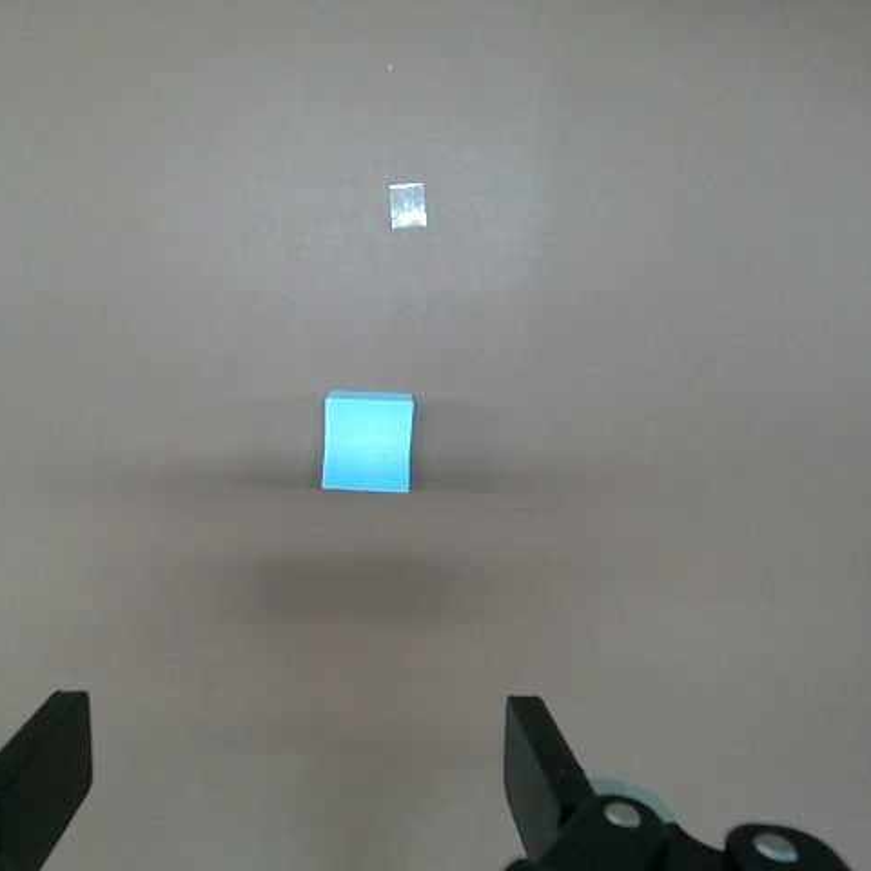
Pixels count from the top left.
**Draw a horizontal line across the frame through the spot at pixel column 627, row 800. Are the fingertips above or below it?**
In the frame, the fingertips are above the spot at pixel column 627, row 800.

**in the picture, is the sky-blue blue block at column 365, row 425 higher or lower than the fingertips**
The sky-blue blue block at column 365, row 425 is higher in the picture.

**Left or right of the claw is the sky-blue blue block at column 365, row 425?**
Hmm, right.

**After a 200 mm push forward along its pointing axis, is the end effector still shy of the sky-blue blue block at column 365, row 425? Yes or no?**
Yes.

